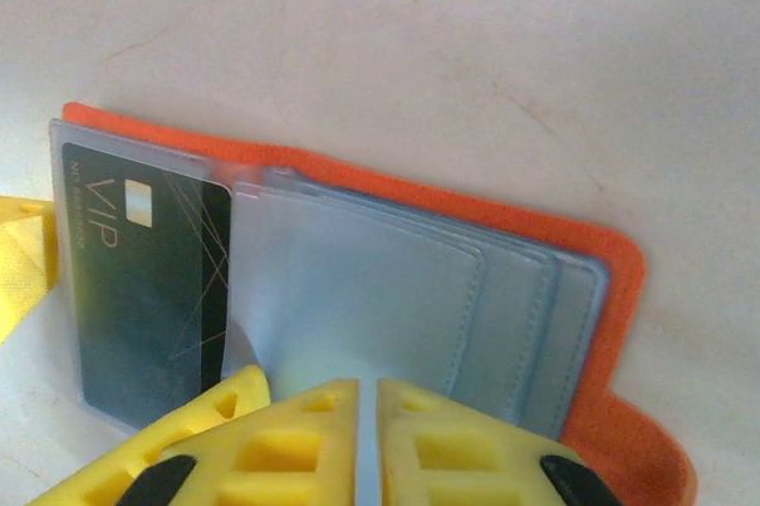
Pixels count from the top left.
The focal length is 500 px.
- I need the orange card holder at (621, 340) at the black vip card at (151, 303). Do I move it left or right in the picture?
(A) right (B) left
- (B)
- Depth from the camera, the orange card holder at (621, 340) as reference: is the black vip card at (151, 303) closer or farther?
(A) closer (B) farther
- (B)
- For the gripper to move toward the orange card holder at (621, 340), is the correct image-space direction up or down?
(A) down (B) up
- (B)
